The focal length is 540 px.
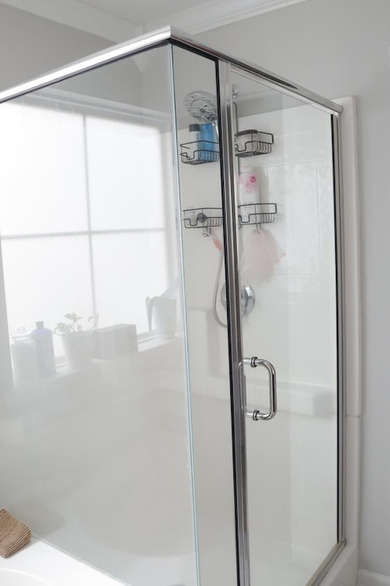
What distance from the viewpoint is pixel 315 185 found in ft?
6.30

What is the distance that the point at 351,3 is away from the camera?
201 cm

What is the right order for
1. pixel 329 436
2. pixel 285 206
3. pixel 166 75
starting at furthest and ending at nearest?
pixel 329 436, pixel 285 206, pixel 166 75

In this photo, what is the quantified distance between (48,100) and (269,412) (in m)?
1.10

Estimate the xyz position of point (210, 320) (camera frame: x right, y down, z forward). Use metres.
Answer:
(0.04, 0.07, 1.32)

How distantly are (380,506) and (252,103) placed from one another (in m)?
1.65

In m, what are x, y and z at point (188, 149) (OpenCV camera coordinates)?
(-0.01, -0.32, 1.20)

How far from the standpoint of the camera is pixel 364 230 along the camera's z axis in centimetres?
209

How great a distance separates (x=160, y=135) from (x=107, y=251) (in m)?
0.34

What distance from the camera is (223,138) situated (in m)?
1.29

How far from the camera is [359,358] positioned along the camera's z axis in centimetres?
213

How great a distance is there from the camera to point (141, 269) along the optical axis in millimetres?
1313

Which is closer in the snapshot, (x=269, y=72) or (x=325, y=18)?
(x=269, y=72)

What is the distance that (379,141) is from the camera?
202 cm

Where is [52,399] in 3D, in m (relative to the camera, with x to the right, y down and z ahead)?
(-0.44, 0.33, 1.66)

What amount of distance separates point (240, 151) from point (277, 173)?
28 centimetres

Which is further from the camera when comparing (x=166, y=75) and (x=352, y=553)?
(x=352, y=553)

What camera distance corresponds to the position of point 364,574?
2271 mm

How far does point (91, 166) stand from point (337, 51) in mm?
1213

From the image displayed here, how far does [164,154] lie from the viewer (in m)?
1.20

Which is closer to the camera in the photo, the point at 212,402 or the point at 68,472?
the point at 212,402

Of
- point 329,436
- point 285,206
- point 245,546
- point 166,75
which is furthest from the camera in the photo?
point 329,436

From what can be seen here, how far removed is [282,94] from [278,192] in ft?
1.00
